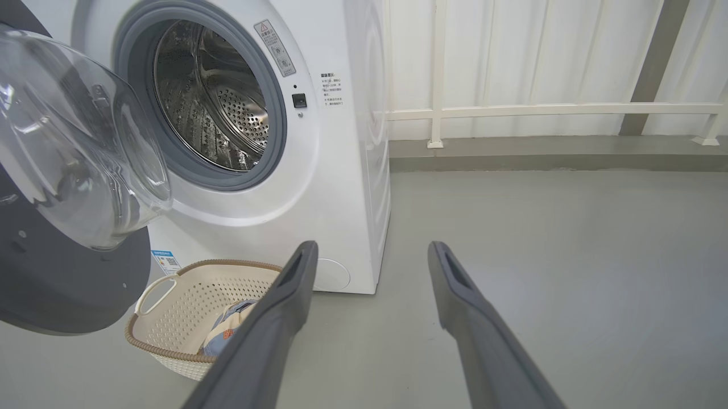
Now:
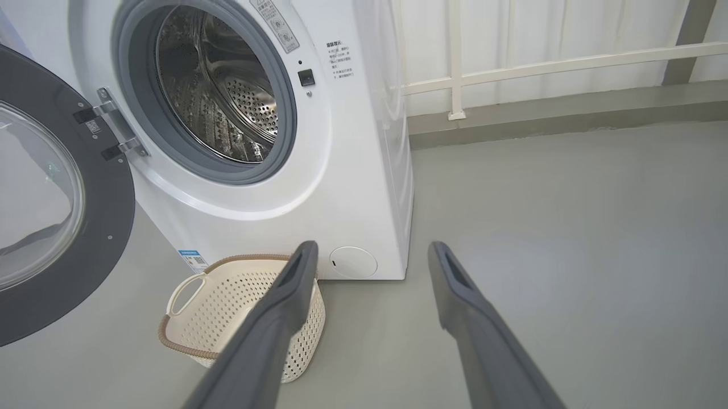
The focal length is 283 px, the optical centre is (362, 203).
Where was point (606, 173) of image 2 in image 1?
[563, 210]
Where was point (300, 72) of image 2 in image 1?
[294, 95]
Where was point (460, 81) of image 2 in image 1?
[440, 113]
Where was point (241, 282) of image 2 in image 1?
[213, 286]
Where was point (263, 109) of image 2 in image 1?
[251, 119]
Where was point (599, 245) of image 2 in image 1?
[551, 275]
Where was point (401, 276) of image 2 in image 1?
[372, 290]
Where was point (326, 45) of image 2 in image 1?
[320, 75]
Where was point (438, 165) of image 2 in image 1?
[414, 188]
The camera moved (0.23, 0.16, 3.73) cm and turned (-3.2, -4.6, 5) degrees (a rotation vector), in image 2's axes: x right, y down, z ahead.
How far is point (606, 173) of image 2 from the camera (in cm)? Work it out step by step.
In image 1: (563, 210)
Lens distortion: small
With the camera's turn undone = (563, 210) rotated by (3.2, 4.6, -5) degrees = (599, 174)
Shift in x = 599 - 606 = -7 px, too small to triangulate
Estimated depth ≈ 79.9 cm
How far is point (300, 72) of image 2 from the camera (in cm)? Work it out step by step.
In image 1: (294, 95)
Lens distortion: small
With the camera's turn undone = (294, 95) rotated by (3.2, 4.6, -5) degrees = (307, 84)
Shift in y = 84 - 72 = 12 px
Pixels from centre = 84 - 203 = -119 px
Depth = (focal length · move down - pixels from centre · move ahead) / shift = (283 · 0.16 - (-119) · 3.73) / 12 = (45.28 - (-443.87)) / 12 = 489.15 / 12 = 40.8 cm
